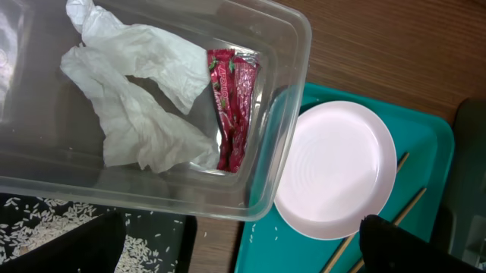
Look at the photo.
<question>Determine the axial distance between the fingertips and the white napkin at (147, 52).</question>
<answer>0.186 metres</answer>
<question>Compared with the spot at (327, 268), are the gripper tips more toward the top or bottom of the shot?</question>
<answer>top</answer>
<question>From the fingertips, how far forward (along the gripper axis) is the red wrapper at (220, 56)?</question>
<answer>0.205 metres</answer>
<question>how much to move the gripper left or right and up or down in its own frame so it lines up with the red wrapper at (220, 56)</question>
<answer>0.024 metres to the left, 0.034 metres up</answer>
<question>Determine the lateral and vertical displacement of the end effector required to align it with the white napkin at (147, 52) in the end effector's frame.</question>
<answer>0.095 metres to the left, 0.040 metres up</answer>
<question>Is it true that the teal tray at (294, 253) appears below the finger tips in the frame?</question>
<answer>yes</answer>
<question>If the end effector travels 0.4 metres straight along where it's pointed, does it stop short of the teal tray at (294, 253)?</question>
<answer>no</answer>
